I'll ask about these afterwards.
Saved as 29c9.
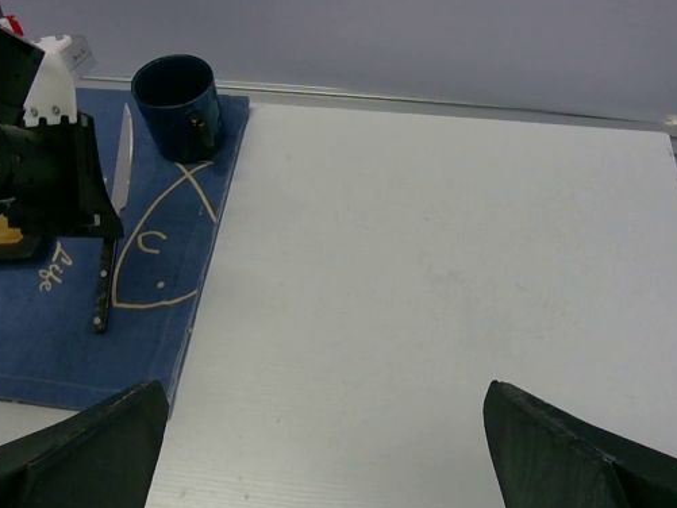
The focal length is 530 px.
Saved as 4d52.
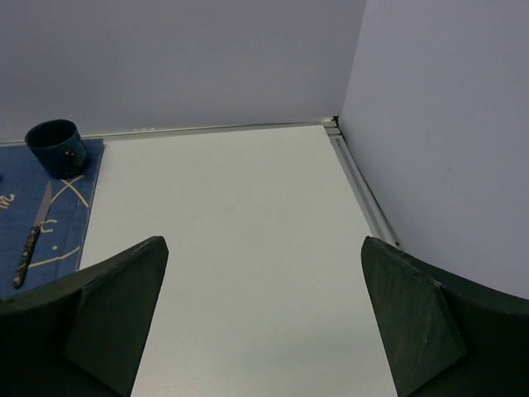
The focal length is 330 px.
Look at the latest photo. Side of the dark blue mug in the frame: left.
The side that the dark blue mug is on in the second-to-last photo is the left.
